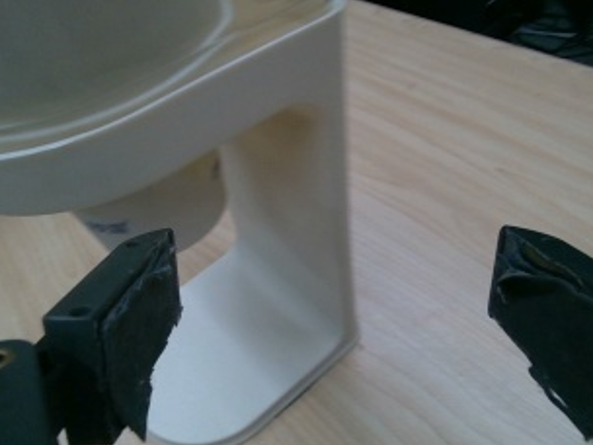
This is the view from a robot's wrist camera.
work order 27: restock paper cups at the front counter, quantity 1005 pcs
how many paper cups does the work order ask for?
1005 pcs

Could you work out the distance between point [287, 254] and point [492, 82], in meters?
In the real scene, point [287, 254] and point [492, 82] are separated by 0.31 m, point to point.

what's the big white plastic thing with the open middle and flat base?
looks like a cup dispenser

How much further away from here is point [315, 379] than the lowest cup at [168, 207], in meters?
With the lowest cup at [168, 207] set to zero depth, point [315, 379] sits at 0.09 m.

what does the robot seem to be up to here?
probably taking a cup from a dispenser

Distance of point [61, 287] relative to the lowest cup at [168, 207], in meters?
The 3D distance between the lowest cup at [168, 207] and point [61, 287] comes to 0.21 m.

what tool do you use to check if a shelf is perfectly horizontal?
a spirit level

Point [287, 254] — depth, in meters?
Seen from the camera, point [287, 254] lies at a depth of 0.22 m.

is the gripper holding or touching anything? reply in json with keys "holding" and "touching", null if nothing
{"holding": null, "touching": null}

